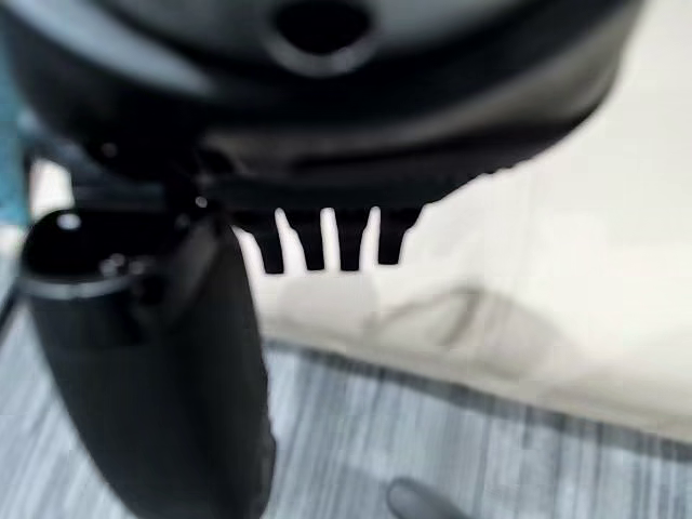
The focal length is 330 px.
The distance from the camera to the surface at [536, 212] is 20.8 cm.
The camera is separated from the surface at [396, 394] by 67.2 cm.
Between the surface at [446, 228] and the surface at [211, 303], the greater distance from the camera belongs to the surface at [446, 228].
